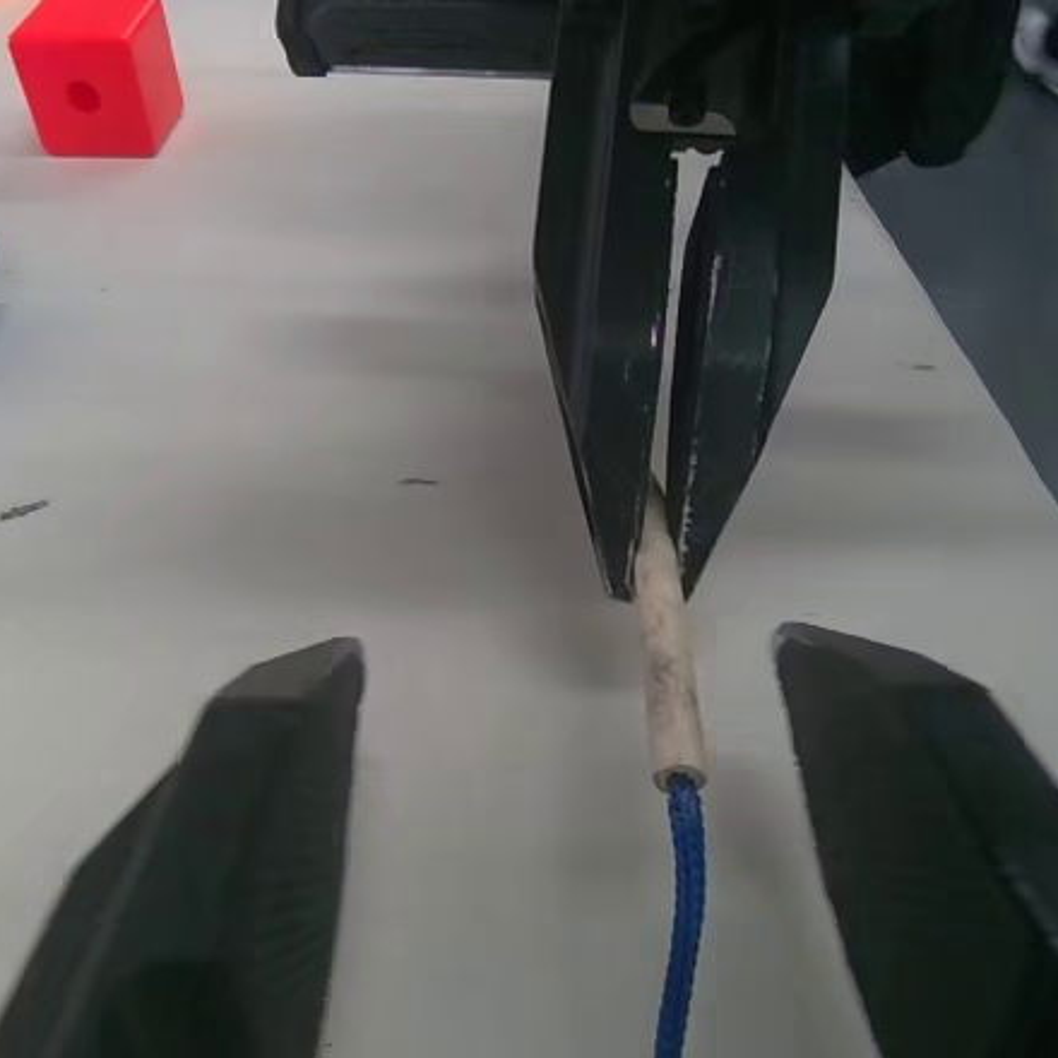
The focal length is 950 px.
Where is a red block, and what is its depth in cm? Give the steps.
Position in the image: (92, 58)
Opposite edges: (20, 78), (176, 78)
Size in pixels = 176 - 20 = 156 px
Real size ~ 3.7 cm
Depth = focal length * real size / size in pixels = 950 * 3.7 / 156 = 22.5 cm
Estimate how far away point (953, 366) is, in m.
0.18
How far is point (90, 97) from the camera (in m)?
0.23
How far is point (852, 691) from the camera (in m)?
0.08
